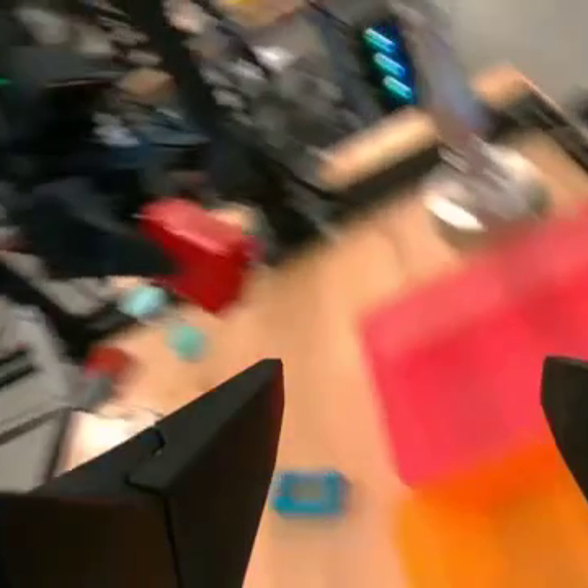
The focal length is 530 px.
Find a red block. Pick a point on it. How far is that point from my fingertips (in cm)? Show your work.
Where the fingertips would meet: pixel (421, 383), depth ≈ 10.9 cm
Red block: pixel (211, 247), depth ≈ 28.9 cm
Forward = object depth - fingertip depth = 28.9 - 10.9 = 18.0 cm
Right of the fingertips ≈ -9.7 cm
Down from the fingertips ≈ -4.3 cm
Distance = sqrt(forward^2 + right^2 + down^2) = sqrt(18.0^2 + (-9.7)^2 + (-4.3)^2) = 20.9 cm
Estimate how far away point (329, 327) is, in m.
0.608
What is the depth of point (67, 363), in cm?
77.6
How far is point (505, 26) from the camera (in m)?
2.888
